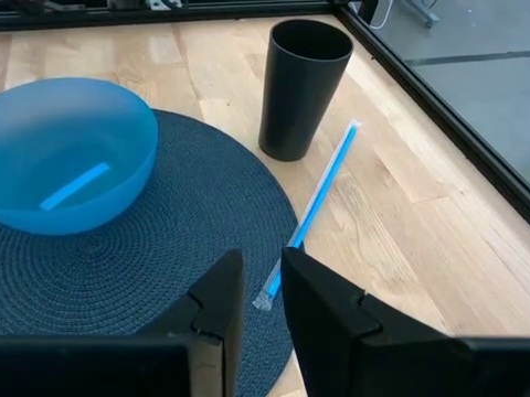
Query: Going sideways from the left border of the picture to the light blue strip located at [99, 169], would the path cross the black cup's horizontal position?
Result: no
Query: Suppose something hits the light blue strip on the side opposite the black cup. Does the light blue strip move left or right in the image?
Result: right
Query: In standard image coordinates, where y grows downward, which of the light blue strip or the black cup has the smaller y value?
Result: the black cup
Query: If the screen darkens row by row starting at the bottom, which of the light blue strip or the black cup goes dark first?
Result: the light blue strip
